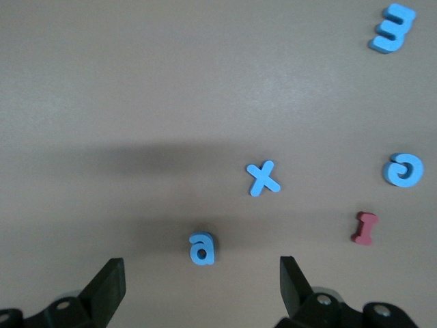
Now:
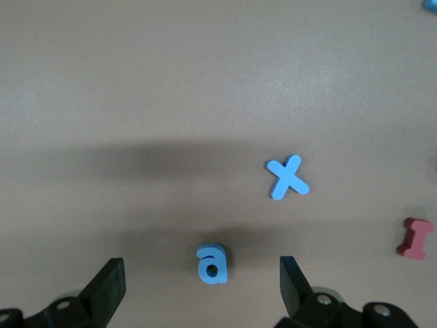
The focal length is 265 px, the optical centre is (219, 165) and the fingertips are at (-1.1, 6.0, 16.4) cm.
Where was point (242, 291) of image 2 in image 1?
[226, 271]
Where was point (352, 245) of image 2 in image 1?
[316, 234]
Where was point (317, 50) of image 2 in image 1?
[287, 77]
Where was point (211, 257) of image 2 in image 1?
[201, 243]
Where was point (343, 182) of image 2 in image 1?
[308, 182]
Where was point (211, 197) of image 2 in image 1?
[201, 194]
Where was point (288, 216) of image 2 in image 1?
[264, 210]
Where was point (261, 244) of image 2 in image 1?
[242, 233]
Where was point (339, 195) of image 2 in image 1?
[305, 193]
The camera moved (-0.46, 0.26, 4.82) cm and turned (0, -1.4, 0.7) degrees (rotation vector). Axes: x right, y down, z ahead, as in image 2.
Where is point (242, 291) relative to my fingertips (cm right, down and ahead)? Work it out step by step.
In image 1: (226, 271)
Lens distortion: small
Without the rotation = (226, 271) rotated by (0, 1.4, -0.7) degrees = (234, 271)
Disparity in y = 271 - 291 = -20 px
Pixels from centre = 271 - 165 = 106 px
Depth = (focal length · move down - pixels from centre · move ahead) / disparity = (265 · 0.26 - 106 · 4.82) / (-20) = (68.9 - 510.92) / (-20) = -442.02 / (-20) = 22.1 cm
Right of the camera = (x - centre x) · depth / focal length = (242 - 219) · 22.1 / 265 = 1.9 cm
Down from the camera = (y - centre y) · depth / focal length = (291 - 165) · 22.1 / 265 = 10.5 cm
Offset = (right, down, depth) - fingertips = (1.9, 10.5, 22.1) - (-1.1, 6.0, 16.4) = (3.0, 4.5, 5.7) cm
Between the fingers? no
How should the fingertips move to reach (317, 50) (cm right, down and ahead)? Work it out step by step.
In image 1: (287, 77)
Lens distortion: small
Without the rotation = (287, 77) rotated by (0, 1.4, -0.7) degrees = (293, 76)
Disparity in y = 76 - 50 = 26 px
Pixels from centre = 76 - 165 = -89 px
Depth = (focal length · move down - pixels from centre · move ahead) / disparity = (265 · 0.26 - (-89) · 4.82) / 26 = (68.9 - (-428.98)) / 26 = 497.88 / 26 = 19.1 cm
Right of the camera = (x - centre x) · depth / focal length = (317 - 219) · 19.1 / 265 = 7.1 cm
Down from the camera = (y - centre y) · depth / focal length = (50 - 165) · 19.1 / 265 = -8.3 cm
Offset = (right, down, depth) - fingertips = (7.1, -8.3, 19.1) - (-1.1, 6.0, 16.4) = (8.2, -14.3, 2.7) cm
Between the fingers? no
